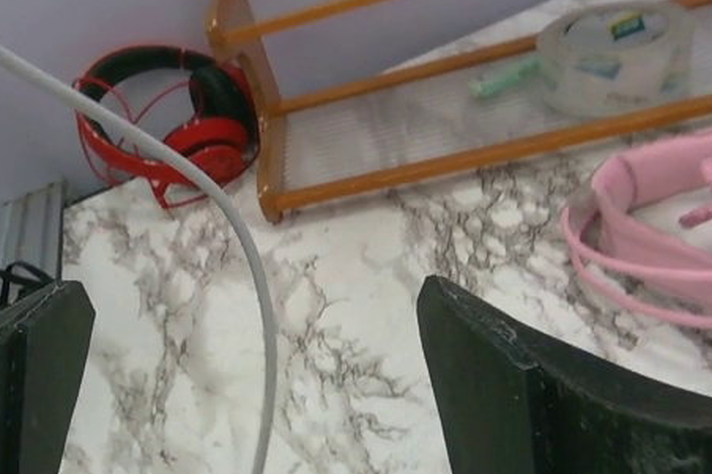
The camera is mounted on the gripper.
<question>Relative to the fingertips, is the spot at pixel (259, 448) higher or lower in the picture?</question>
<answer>lower</answer>
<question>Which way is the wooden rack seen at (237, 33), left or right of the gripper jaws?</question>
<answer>left</answer>
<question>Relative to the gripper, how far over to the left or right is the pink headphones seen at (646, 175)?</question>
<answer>right by 25.4 cm</answer>
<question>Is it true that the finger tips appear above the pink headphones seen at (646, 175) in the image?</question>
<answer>no</answer>
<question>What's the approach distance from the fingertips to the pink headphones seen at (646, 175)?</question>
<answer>19.6 cm</answer>
